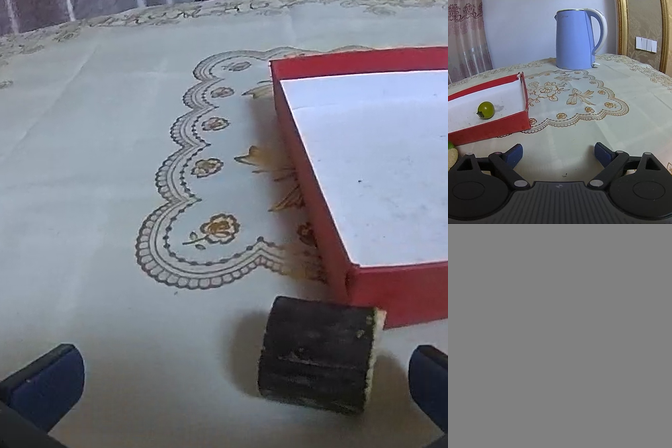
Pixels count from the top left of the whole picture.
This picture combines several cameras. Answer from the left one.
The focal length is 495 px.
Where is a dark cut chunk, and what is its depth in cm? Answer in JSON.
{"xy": [318, 366], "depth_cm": 13.5}
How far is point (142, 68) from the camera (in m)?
0.405
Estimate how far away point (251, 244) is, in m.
0.217
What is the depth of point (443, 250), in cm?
19.8
